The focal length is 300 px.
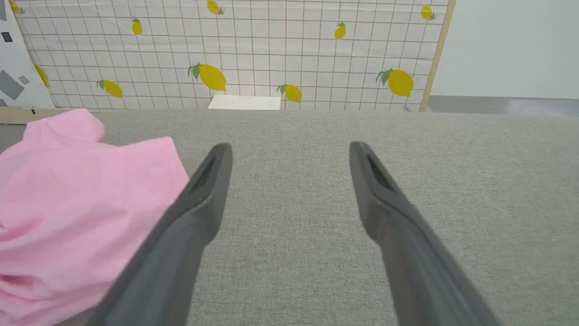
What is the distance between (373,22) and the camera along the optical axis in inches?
32.05

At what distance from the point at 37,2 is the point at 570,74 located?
1.823m

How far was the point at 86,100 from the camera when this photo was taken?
0.980 metres

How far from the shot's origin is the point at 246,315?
214mm

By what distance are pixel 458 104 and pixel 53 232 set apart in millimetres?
1304

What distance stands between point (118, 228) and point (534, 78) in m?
1.417

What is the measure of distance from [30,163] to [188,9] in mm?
761

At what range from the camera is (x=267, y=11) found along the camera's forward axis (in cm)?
79.6

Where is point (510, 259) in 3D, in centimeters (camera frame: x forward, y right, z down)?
(24.9, 17.7, 7.7)

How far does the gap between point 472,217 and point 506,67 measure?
42.72 inches

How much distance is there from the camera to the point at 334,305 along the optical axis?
221 millimetres

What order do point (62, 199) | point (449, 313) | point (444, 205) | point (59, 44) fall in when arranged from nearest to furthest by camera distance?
point (449, 313)
point (62, 199)
point (444, 205)
point (59, 44)

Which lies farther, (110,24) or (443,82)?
(443,82)

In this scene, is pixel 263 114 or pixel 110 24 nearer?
pixel 263 114

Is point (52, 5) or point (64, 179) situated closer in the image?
point (64, 179)

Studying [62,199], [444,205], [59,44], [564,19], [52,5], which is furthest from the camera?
[564,19]

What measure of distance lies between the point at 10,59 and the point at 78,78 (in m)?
0.222

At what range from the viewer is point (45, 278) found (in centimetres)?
17.0

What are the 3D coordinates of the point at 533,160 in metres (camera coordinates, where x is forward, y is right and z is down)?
(0.352, 0.284, -0.003)

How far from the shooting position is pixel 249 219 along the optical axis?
0.277 m

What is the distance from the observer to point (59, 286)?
17.2cm

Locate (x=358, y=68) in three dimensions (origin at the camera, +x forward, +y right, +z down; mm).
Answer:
(899, 211, -293)

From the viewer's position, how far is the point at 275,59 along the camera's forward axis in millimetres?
884
